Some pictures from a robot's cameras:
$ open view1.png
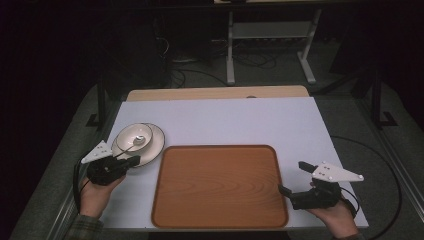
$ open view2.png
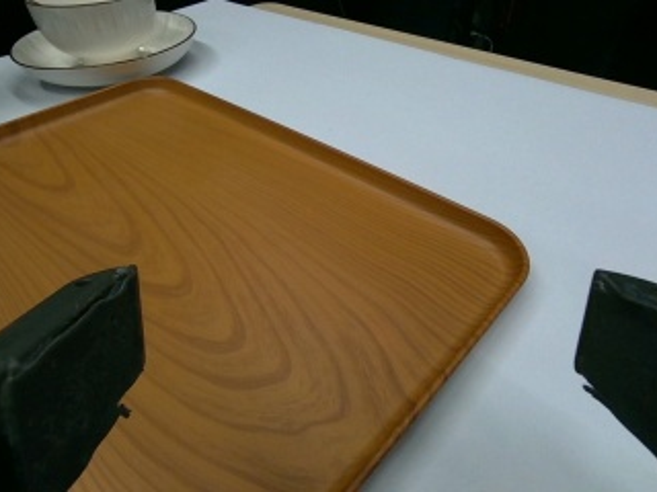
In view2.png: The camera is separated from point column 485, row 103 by 37 cm.
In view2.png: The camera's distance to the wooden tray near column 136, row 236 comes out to 26 cm.
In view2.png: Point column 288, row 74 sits 43 cm from the camera.
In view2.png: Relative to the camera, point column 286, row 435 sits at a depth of 17 cm.
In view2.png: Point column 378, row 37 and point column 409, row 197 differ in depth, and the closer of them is point column 409, row 197.
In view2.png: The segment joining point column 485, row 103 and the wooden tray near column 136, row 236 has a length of 29 cm.
